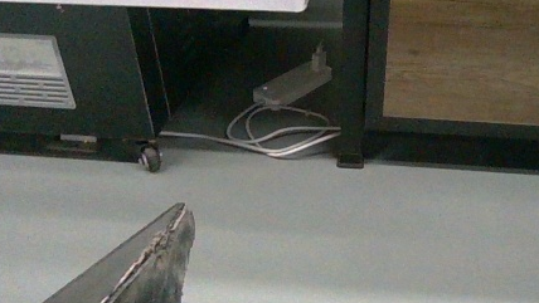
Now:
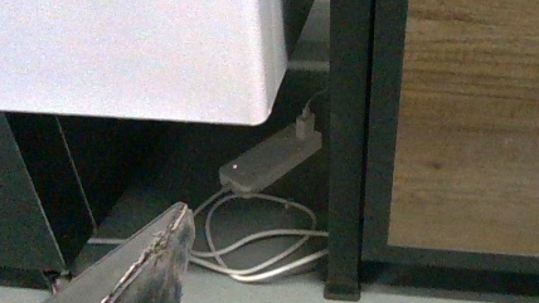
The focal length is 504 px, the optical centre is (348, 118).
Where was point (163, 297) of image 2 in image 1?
on the gripper
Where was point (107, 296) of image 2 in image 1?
on the gripper
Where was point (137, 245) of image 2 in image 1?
on the gripper
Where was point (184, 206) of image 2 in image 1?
on the gripper
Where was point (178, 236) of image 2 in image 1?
on the gripper
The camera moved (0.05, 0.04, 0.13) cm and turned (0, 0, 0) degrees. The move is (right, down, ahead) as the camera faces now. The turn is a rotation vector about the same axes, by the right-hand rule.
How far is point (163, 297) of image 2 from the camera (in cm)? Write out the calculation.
Match in image 1: it moves with the camera, so can't triangulate
Depth by eye ≈ 8.6 cm
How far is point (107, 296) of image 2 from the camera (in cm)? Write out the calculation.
Match in image 1: it moves with the camera, so can't triangulate
Depth by eye ≈ 7.1 cm
